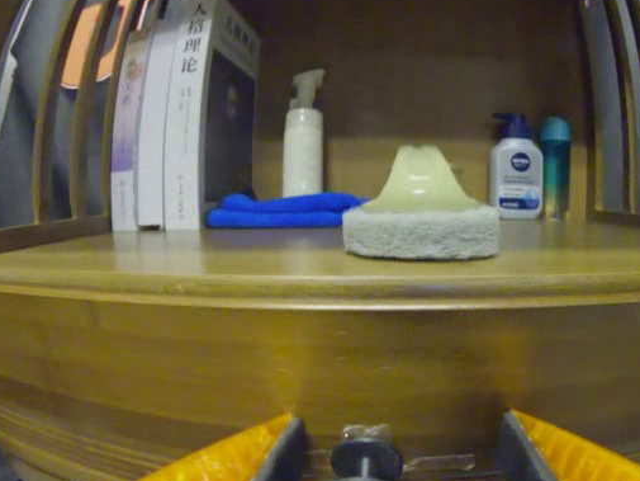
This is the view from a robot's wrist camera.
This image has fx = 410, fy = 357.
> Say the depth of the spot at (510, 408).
about 0.129 meters
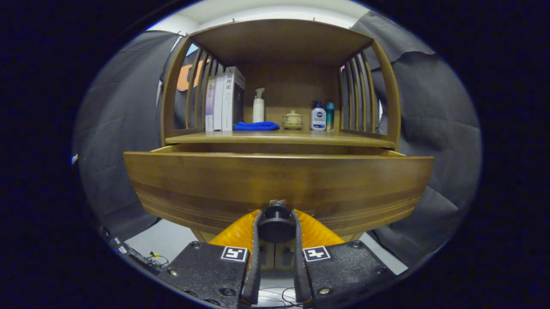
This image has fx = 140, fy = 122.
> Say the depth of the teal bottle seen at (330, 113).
about 0.551 meters
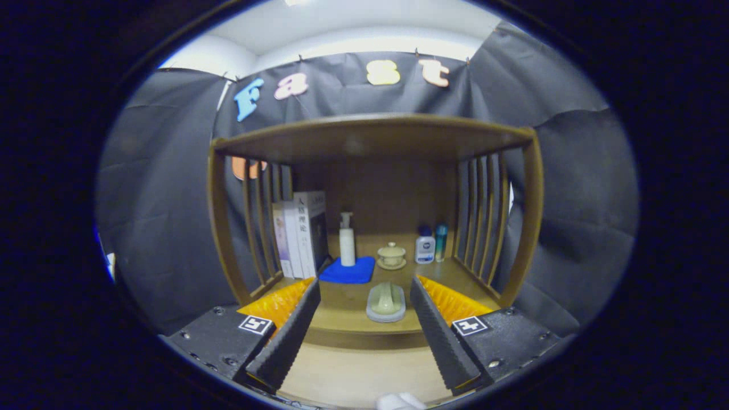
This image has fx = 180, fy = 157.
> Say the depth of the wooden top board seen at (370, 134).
about 0.286 meters
